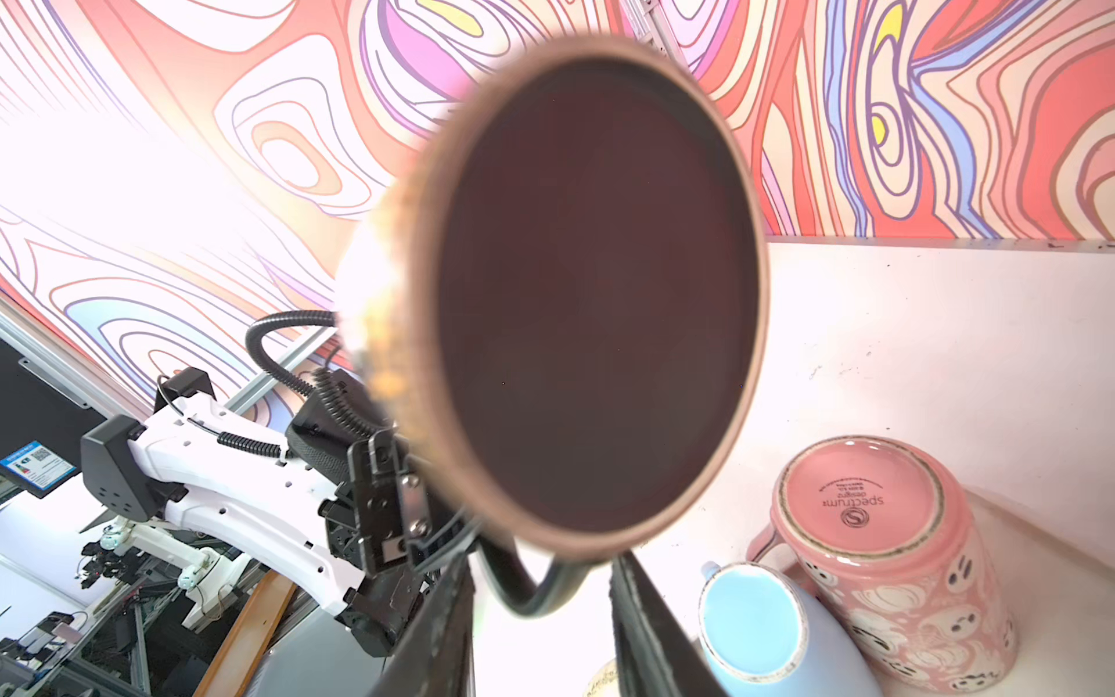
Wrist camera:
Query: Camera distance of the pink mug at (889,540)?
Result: 19.3 cm
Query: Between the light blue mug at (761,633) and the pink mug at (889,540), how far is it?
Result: 7.8 cm
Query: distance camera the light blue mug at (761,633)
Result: 20.8 cm
